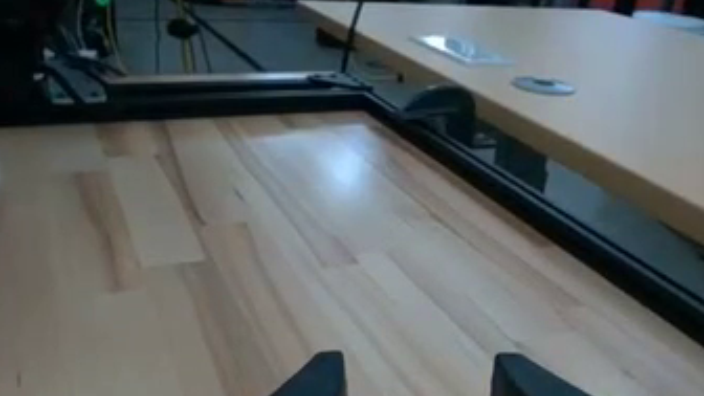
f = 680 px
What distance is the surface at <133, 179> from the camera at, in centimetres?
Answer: 56.2 centimetres
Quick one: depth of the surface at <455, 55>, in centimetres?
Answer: 94.8 centimetres
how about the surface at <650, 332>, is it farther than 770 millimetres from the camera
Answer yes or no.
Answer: No
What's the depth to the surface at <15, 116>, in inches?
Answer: 26.1 inches
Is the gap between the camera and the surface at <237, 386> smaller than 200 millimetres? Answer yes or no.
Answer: No
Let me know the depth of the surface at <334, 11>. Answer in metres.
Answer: 1.257 metres
